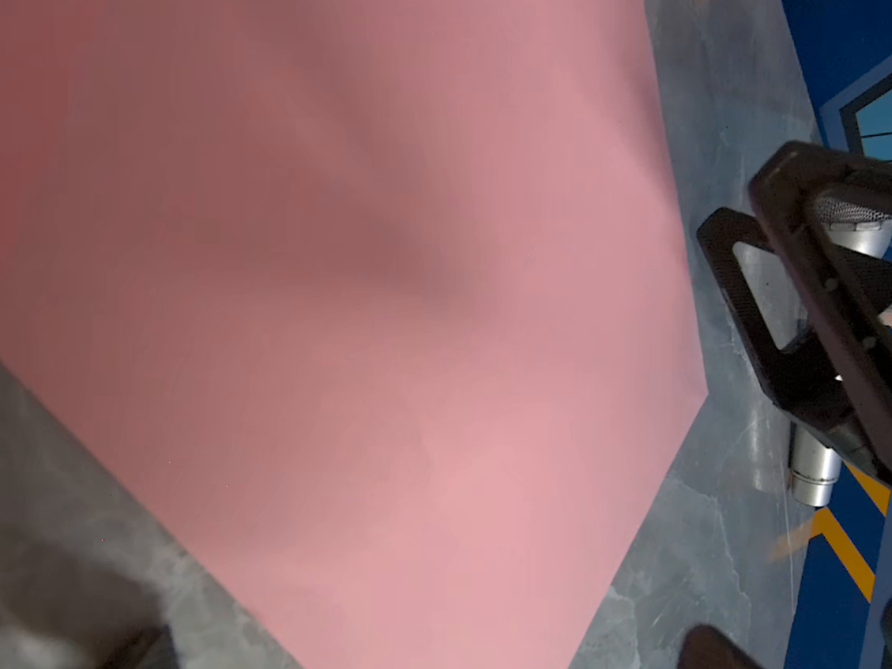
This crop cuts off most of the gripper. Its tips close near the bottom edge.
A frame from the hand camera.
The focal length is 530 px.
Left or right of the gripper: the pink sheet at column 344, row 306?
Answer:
Left, judging by the image.
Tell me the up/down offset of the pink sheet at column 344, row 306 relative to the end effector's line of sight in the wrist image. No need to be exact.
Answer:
Estimate: 45 millimeters up.
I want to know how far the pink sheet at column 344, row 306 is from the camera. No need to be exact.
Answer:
I'd say 116 millimeters.
